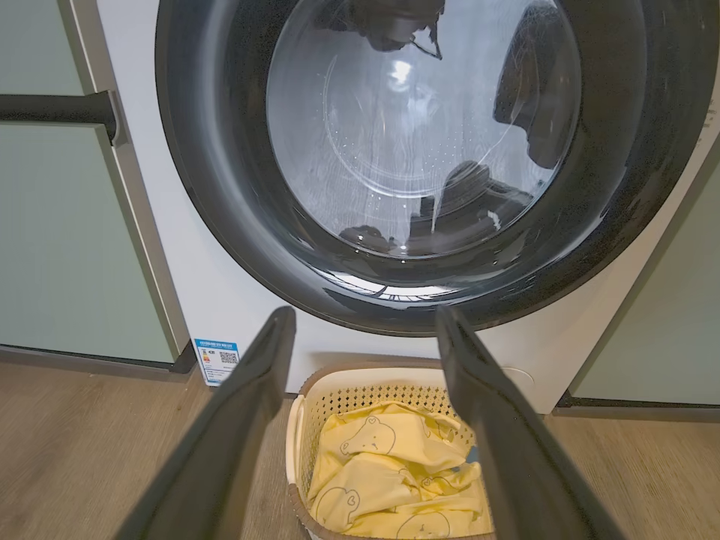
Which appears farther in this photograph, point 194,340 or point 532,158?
point 194,340

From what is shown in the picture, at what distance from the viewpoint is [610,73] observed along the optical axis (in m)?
0.29

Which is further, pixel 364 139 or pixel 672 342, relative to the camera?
pixel 672 342

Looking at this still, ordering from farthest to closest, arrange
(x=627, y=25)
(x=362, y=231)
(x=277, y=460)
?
(x=277, y=460) → (x=362, y=231) → (x=627, y=25)

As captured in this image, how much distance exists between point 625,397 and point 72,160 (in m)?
0.83

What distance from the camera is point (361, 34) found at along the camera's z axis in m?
0.32

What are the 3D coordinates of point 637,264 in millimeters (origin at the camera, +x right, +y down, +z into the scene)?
(326, -6, 418)

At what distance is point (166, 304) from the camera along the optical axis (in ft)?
1.77

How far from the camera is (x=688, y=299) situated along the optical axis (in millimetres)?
444

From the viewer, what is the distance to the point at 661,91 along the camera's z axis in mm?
284

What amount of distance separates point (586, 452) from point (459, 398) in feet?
2.21

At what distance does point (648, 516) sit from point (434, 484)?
0.34 meters

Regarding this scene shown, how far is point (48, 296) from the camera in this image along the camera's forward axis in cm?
53.8

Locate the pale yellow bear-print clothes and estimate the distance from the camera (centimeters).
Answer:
(390, 481), 41.3 centimeters

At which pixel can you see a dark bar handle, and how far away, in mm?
(1, 106), 368 mm

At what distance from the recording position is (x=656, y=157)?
30.9 cm

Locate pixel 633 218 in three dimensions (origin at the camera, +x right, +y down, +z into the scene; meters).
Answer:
(0.263, -0.049, 0.342)

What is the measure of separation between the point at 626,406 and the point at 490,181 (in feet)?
1.85

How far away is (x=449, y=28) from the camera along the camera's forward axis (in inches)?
12.14
